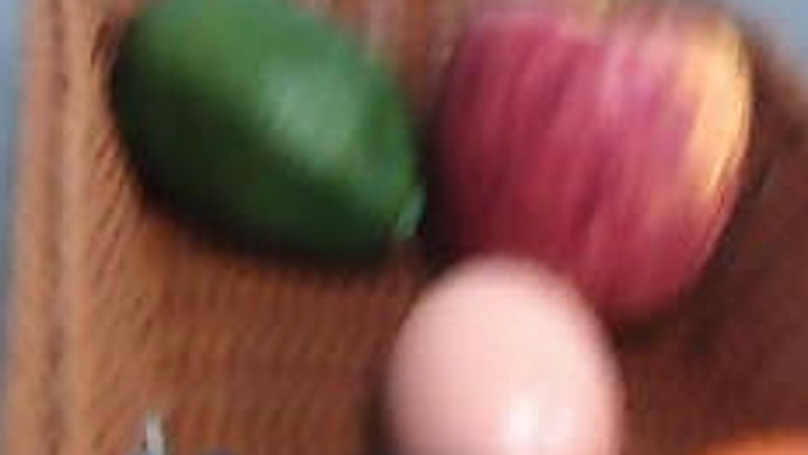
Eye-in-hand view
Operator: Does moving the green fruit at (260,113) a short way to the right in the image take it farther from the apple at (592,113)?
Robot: No
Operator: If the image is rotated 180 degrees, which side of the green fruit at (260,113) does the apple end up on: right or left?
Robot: Left
